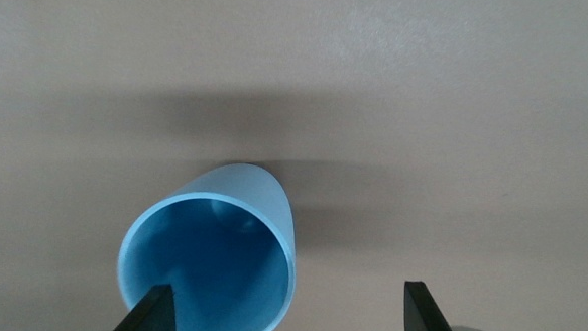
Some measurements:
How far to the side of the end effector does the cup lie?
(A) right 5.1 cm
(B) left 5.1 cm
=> B
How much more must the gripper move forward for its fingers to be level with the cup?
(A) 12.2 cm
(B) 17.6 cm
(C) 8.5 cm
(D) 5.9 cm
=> C
